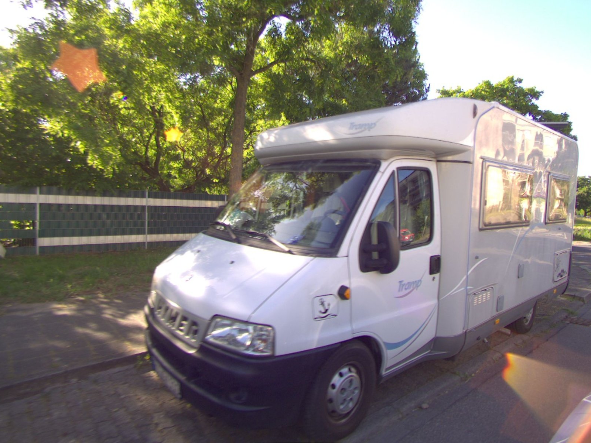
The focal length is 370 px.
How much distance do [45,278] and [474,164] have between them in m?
5.93

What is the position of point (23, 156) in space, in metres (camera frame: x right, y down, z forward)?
(-7.01, -1.61, 9.56)

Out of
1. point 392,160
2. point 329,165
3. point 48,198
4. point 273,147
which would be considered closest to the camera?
point 392,160

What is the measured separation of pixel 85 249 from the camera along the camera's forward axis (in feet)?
31.2

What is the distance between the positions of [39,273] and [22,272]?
0.33 m

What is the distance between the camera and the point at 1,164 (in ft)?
28.6

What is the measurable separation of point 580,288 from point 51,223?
1177 centimetres

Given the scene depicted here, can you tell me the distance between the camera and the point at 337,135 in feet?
9.82

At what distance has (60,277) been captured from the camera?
573 centimetres

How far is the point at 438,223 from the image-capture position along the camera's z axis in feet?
9.90

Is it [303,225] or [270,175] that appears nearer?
[303,225]

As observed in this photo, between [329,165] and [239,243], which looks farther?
[329,165]

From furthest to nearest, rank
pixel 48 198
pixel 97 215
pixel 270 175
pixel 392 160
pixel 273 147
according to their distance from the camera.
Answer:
pixel 97 215
pixel 48 198
pixel 270 175
pixel 273 147
pixel 392 160

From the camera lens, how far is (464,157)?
10.2 ft

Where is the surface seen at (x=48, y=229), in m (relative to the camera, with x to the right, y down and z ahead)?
(-5.99, 0.18, 9.00)

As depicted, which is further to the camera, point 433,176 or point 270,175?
point 270,175

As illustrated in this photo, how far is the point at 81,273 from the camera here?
19.7 ft

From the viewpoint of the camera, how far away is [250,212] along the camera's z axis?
3357 millimetres

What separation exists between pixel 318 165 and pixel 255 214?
813 mm

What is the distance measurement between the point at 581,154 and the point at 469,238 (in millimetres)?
3711

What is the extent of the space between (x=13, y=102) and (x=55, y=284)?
2.75m

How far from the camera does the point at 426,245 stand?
2.95m

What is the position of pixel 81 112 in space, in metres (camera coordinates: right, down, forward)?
(-3.37, -1.65, 5.82)
